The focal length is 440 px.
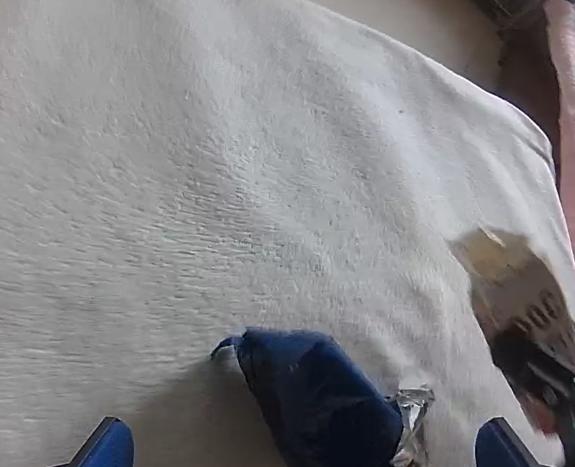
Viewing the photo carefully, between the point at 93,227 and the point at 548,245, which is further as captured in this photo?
the point at 548,245

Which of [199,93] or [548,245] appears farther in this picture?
[548,245]

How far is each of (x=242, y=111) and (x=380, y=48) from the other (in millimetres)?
148

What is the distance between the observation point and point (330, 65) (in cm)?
26.3

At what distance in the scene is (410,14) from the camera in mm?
1428

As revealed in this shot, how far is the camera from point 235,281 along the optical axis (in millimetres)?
174

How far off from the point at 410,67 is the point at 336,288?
20.3 cm

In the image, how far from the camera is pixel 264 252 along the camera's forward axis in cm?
18.5

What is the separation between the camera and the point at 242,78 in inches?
8.83

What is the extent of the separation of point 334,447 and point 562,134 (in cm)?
78.6

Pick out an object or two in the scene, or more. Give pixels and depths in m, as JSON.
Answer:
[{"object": "Pocky wrapper", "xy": [512, 280], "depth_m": 0.163}, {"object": "white fleece-covered table", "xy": [91, 165], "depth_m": 0.164}, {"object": "crumpled dark blue foil wrapper", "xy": [335, 424], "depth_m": 0.131}]

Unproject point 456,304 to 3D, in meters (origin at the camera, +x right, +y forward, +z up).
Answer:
(0.093, 0.230, -0.038)

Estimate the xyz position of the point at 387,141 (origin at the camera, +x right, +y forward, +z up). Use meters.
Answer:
(0.059, 0.257, 0.056)

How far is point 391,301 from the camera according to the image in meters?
0.21

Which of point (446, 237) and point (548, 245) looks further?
point (548, 245)

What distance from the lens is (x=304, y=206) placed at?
20.6 centimetres

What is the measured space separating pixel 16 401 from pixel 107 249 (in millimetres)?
64

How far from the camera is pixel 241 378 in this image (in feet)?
0.51
